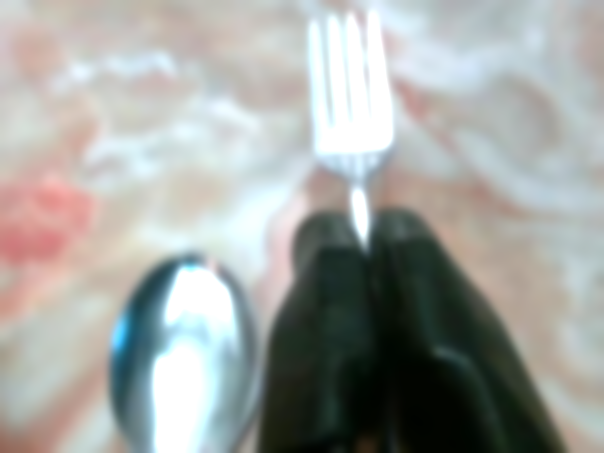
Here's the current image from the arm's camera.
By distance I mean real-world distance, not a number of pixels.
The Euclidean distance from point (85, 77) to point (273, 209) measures 0.131 metres.
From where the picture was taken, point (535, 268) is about 0.145 metres away.
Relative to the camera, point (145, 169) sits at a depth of 0.168 metres.
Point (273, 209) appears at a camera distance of 0.156 metres.
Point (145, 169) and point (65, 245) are 0.043 metres apart.
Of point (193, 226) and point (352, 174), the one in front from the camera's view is point (352, 174).
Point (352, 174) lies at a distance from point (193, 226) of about 0.064 metres.
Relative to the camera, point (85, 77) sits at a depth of 0.204 metres.
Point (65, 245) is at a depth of 0.145 metres.
